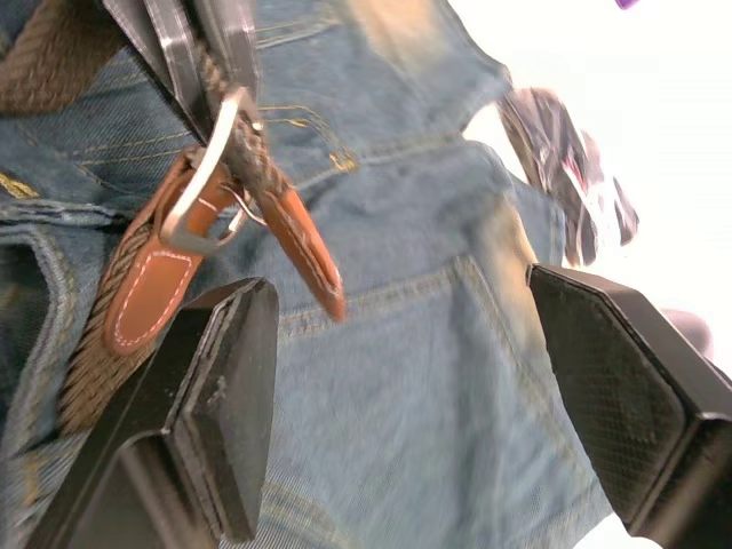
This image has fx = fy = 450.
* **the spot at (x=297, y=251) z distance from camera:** 4.3 inches
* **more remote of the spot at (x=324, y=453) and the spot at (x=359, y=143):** The spot at (x=359, y=143)
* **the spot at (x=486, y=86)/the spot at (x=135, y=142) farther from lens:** The spot at (x=486, y=86)
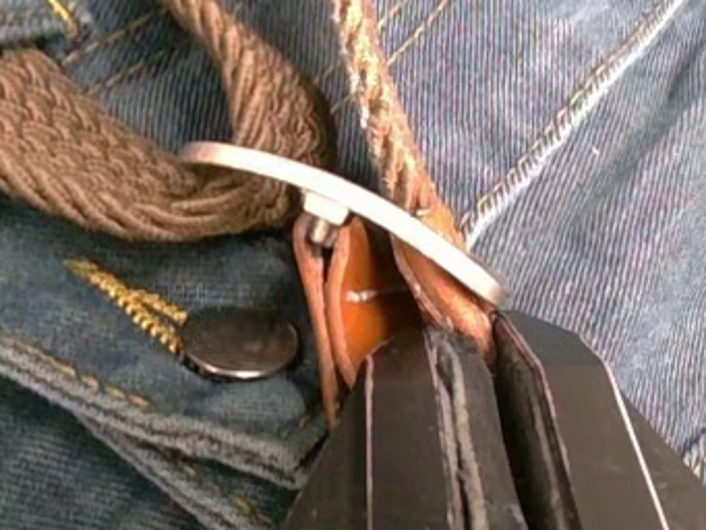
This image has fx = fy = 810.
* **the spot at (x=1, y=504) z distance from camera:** 4.3 inches
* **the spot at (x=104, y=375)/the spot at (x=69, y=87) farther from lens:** The spot at (x=69, y=87)
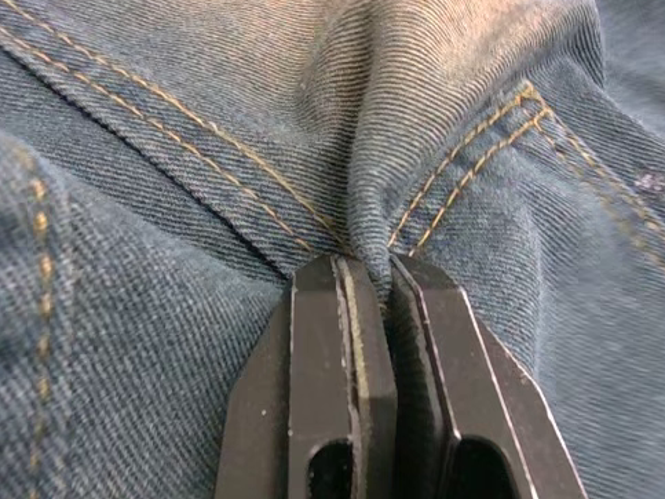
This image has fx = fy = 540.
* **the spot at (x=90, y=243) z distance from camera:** 2.7 inches
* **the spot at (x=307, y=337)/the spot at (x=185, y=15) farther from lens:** The spot at (x=185, y=15)
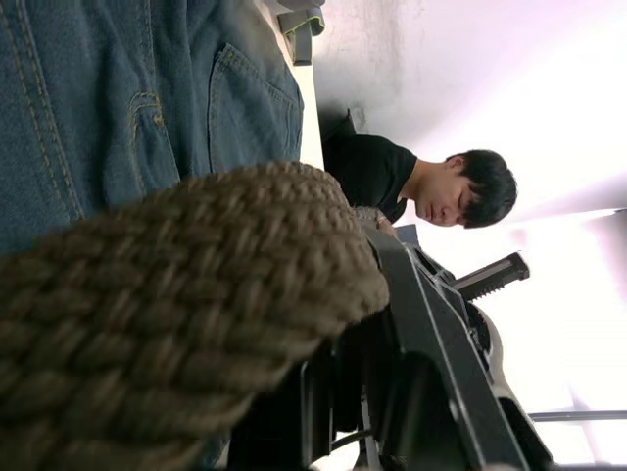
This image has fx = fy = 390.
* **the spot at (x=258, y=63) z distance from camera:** 12.9 inches
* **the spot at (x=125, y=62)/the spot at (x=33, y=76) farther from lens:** The spot at (x=125, y=62)
